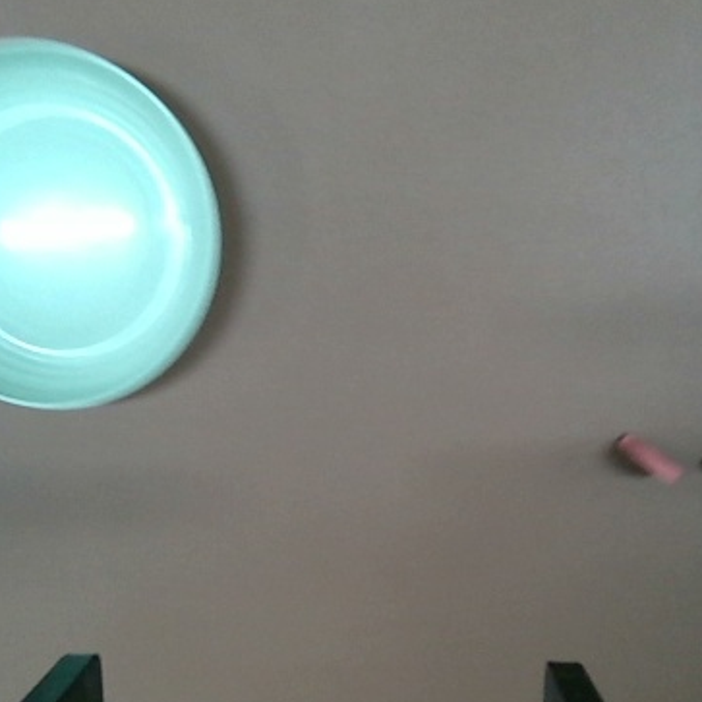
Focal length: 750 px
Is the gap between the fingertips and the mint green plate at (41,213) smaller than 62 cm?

Yes.

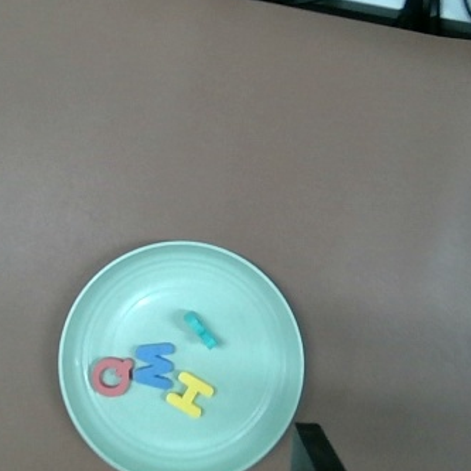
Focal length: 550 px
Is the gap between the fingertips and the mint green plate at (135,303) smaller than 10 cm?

No.

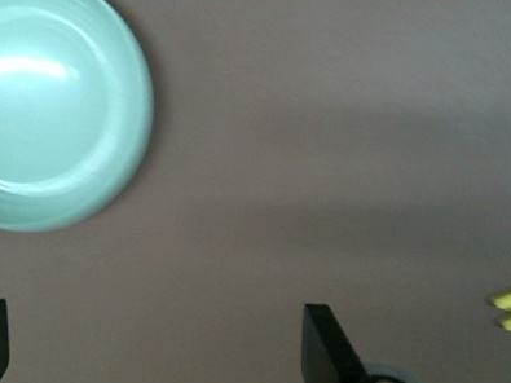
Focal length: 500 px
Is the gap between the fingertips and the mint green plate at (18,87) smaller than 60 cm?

Yes.

